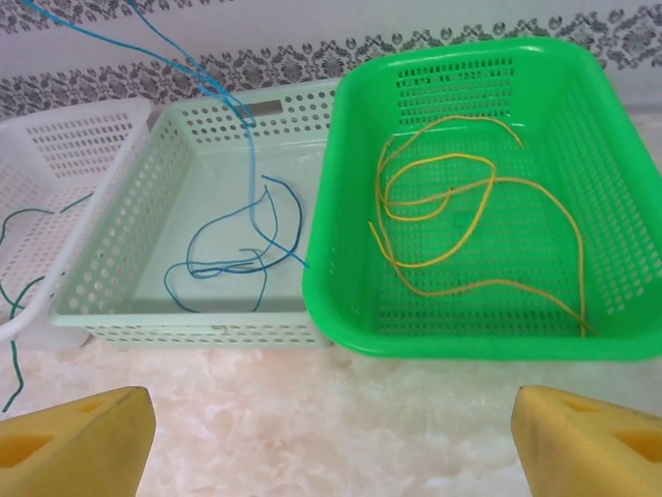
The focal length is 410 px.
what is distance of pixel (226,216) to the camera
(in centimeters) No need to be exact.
51 cm

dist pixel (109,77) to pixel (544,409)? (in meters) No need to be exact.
0.74 m

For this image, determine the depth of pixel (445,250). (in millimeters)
409 mm

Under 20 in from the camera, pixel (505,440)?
yep

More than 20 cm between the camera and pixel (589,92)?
yep

